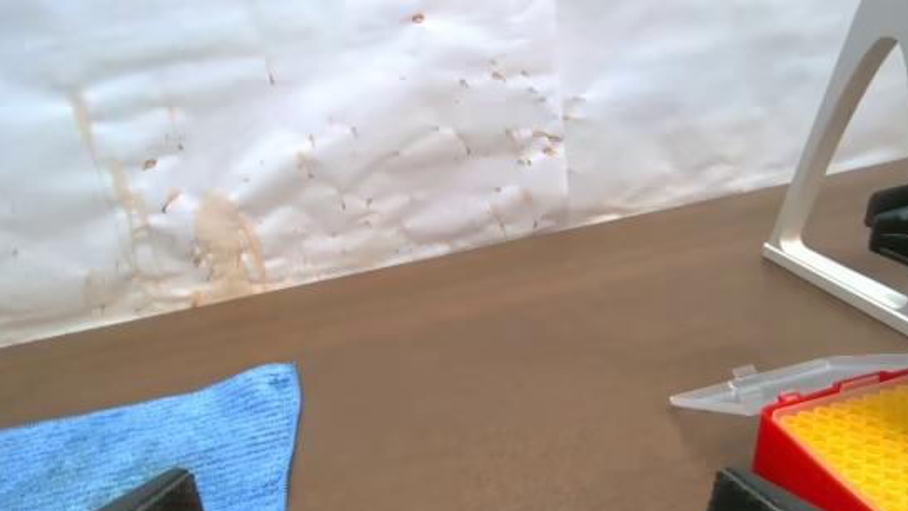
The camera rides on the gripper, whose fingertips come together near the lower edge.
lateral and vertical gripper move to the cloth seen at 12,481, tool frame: left: 31.3 centimeters, down: 20.5 centimeters
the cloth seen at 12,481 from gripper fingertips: 41.9 centimeters
